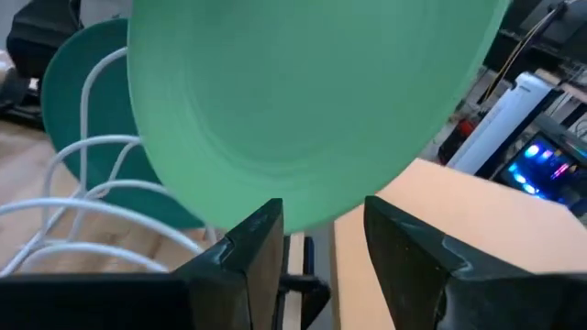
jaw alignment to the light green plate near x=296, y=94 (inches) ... left by 0.3; up by 1.3
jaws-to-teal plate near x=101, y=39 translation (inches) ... left by 7.1; up by 2.6; forward by 7.4
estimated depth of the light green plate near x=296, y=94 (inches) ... 6.4
